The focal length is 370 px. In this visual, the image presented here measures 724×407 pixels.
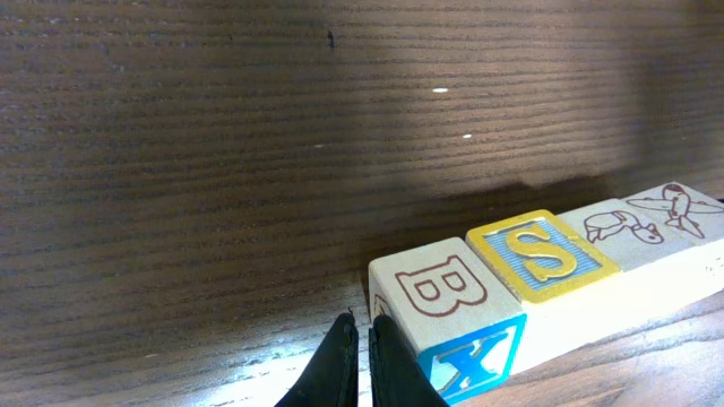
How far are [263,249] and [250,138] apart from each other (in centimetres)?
3.2

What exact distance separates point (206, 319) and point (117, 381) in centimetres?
2.7

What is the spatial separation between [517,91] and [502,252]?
6.2 centimetres

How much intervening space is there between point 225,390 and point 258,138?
7.4 centimetres

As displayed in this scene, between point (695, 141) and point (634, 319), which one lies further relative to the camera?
point (695, 141)

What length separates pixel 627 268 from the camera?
0.326 feet

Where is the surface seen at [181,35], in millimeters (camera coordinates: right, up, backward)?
(-49, 45, -97)

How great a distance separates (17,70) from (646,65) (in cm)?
20.7

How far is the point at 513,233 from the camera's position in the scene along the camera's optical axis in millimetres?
108

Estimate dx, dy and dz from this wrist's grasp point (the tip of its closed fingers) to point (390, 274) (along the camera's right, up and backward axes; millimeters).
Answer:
(8, 15, -2)

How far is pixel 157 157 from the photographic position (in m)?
0.097

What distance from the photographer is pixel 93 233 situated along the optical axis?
0.307 feet

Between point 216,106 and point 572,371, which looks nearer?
point 216,106

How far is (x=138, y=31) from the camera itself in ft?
0.309

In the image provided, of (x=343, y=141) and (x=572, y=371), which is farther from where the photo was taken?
(x=572, y=371)

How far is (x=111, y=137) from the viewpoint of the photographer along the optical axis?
94 millimetres

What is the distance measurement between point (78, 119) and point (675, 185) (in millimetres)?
189

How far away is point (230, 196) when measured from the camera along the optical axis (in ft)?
0.338

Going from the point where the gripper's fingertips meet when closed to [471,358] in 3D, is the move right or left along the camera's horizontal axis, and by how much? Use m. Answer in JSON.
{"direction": "right", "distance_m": 0.027}

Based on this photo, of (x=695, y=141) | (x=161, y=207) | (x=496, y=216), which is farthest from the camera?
(x=695, y=141)

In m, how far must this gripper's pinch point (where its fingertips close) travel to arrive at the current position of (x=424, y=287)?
0.021

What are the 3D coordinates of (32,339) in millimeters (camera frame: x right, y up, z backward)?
(-83, -34, -91)

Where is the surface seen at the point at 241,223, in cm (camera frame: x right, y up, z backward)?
(-3.5, -0.5, -10.4)

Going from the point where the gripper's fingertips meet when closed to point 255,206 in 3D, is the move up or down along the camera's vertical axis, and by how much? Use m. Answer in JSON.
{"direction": "up", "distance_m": 0.033}

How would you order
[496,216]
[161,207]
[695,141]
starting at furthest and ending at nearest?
[695,141], [496,216], [161,207]

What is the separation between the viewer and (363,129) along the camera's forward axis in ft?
0.372

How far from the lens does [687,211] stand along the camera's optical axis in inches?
4.68
